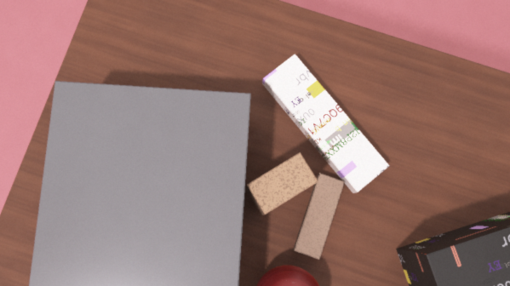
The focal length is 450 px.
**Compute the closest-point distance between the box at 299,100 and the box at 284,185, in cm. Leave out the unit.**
2.3

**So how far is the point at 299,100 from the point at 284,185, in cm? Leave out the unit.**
8.4

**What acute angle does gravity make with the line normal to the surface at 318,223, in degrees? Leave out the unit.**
0

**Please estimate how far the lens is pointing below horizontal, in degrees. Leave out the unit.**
80

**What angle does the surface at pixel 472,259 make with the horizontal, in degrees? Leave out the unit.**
0

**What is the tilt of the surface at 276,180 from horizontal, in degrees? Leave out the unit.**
0

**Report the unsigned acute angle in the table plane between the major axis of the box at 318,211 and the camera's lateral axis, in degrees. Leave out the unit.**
71

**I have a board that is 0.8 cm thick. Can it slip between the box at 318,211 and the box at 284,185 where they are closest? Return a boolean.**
false

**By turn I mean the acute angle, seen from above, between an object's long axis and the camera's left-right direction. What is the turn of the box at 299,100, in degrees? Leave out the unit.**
51

